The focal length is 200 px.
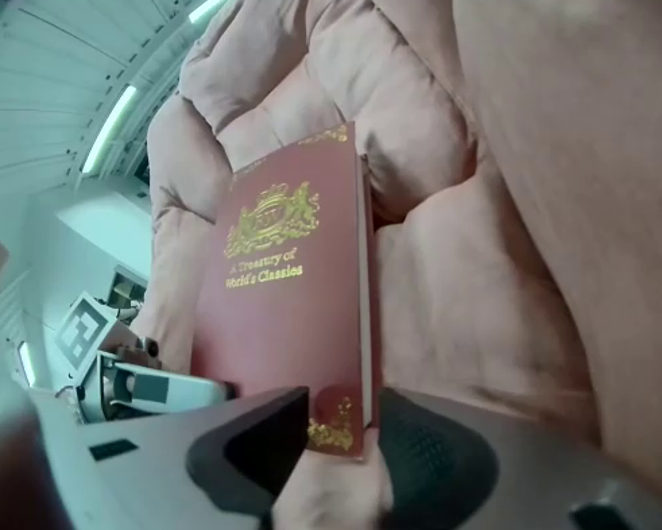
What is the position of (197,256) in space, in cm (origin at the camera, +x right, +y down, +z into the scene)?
(-20.7, -1.6, 28.9)

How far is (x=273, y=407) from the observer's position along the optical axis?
0.257 feet

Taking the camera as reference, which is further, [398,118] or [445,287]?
[398,118]

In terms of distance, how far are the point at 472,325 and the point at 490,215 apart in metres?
0.073

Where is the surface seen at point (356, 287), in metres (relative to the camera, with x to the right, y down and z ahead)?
(0.015, 0.014, 0.119)

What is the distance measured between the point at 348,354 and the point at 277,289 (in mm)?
66

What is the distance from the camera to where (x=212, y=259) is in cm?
18.8

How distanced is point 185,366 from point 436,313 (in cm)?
30.5

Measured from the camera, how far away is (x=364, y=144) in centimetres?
20.0

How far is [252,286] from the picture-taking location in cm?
14.9

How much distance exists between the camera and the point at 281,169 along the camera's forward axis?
192 mm

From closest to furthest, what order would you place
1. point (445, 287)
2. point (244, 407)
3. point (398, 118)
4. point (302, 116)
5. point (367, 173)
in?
point (244, 407)
point (445, 287)
point (398, 118)
point (367, 173)
point (302, 116)

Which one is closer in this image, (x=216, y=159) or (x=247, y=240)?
(x=247, y=240)

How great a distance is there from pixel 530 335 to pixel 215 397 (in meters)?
0.197

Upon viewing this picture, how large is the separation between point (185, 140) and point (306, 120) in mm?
260

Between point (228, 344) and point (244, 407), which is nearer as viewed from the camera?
point (244, 407)

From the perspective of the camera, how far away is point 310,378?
11.1cm

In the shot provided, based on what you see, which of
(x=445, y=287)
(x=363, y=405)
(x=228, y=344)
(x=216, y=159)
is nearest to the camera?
(x=363, y=405)

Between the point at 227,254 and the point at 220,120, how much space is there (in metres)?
0.302

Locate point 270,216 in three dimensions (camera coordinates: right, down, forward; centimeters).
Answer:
(-5.2, -4.2, 17.1)

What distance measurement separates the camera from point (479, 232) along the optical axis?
111mm

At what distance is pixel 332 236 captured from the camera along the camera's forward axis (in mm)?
137

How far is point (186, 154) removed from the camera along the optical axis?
319mm
